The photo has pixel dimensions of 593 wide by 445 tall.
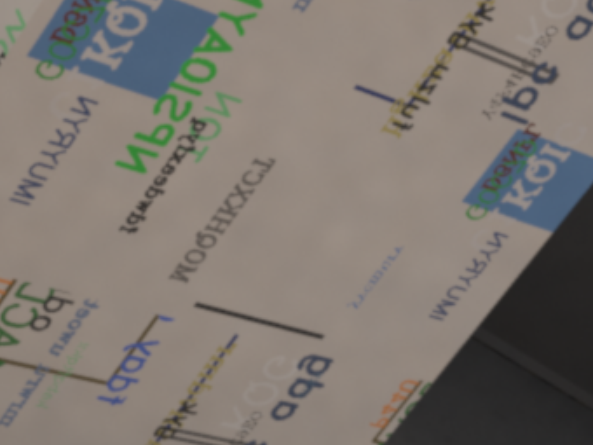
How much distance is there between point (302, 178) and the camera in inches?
17.27

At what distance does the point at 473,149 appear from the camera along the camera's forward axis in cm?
45.3

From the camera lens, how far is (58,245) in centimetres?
42.5

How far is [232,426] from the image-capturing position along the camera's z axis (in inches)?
19.02

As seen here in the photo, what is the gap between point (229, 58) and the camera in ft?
1.342

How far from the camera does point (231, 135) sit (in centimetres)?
42.3

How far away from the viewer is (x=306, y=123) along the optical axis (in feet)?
1.406

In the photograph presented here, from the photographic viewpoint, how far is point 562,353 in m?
0.727

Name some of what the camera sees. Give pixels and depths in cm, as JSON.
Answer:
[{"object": "box", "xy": [192, 142], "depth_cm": 42.0}]
